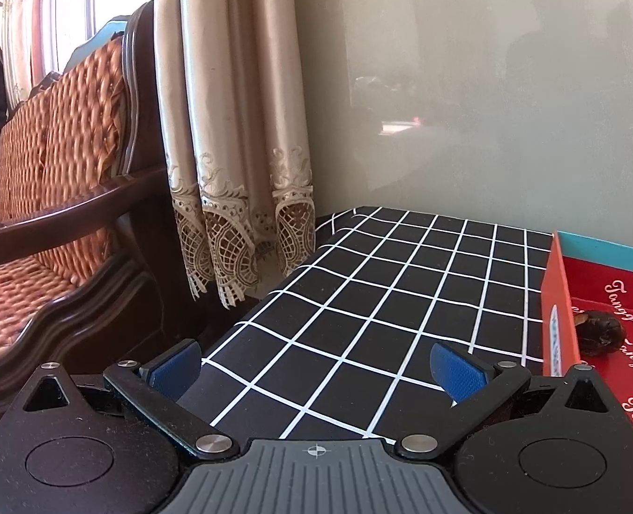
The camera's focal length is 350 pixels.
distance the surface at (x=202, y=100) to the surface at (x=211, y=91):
1.6 centimeters
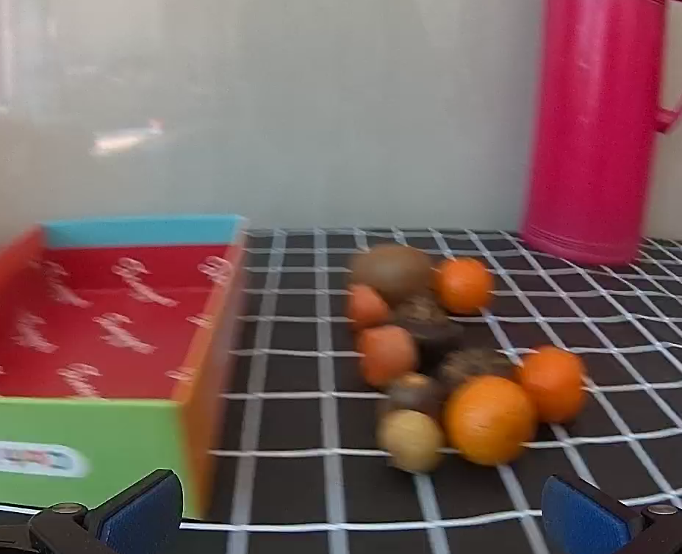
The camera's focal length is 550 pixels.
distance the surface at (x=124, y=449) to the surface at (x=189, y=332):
17.1 centimeters
